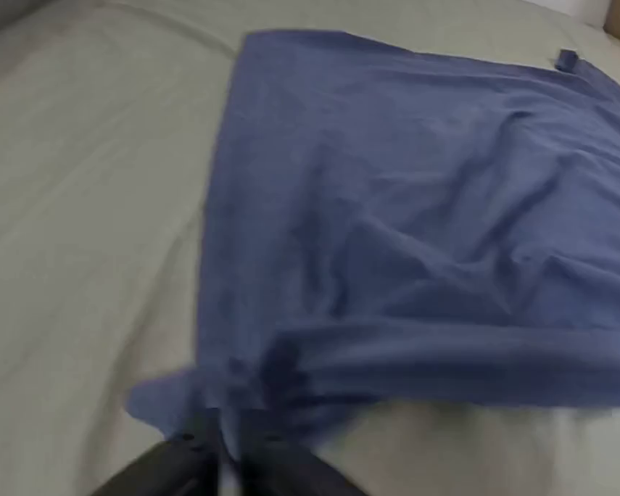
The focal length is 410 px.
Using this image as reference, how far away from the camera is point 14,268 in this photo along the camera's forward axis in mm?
203

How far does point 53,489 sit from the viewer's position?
0.129 metres

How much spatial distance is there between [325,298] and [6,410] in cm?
16.6

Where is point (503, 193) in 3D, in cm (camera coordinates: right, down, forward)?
(14.0, -3.7, 27.7)

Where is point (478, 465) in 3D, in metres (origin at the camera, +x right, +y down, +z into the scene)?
(0.076, 0.092, 0.156)

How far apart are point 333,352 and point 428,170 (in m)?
0.169

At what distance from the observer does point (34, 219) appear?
231 mm

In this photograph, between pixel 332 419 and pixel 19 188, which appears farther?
pixel 19 188

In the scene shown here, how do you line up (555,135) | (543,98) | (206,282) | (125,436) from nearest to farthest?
(125,436), (206,282), (555,135), (543,98)

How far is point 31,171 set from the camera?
26.5cm

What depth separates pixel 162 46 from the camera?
43.6 centimetres

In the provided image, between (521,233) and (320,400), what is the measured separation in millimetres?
173

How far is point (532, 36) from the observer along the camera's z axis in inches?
25.46

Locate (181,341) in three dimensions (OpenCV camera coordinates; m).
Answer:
(-0.060, 0.046, 0.187)

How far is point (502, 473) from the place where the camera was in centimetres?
15.4

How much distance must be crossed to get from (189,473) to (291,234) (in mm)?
171

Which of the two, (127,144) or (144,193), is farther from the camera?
(127,144)

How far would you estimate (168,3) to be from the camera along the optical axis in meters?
0.575

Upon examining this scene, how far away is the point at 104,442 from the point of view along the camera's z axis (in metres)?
0.148

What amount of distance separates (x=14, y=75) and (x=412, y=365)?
1.734 feet

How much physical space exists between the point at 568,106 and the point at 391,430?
1.425 ft

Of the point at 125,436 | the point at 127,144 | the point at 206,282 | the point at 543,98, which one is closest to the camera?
the point at 125,436

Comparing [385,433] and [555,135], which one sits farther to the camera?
[555,135]
